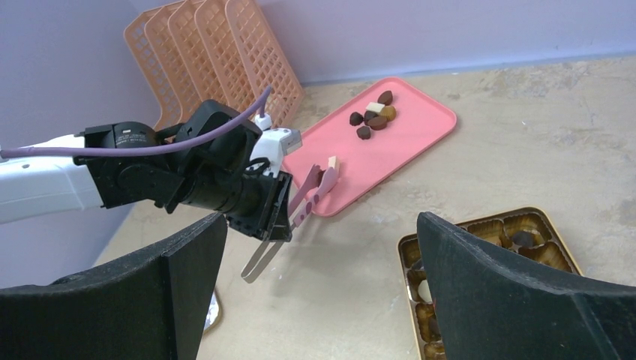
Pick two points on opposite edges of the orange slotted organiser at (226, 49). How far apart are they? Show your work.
Real span ≈ 35.3 cm
Edges: (139, 64), (287, 62)
Apparent span = sqrt((287 - 139)^2 + (64 - 62)^2) = 148 px
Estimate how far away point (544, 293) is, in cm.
6.3
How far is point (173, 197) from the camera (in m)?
0.333
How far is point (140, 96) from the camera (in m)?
0.846
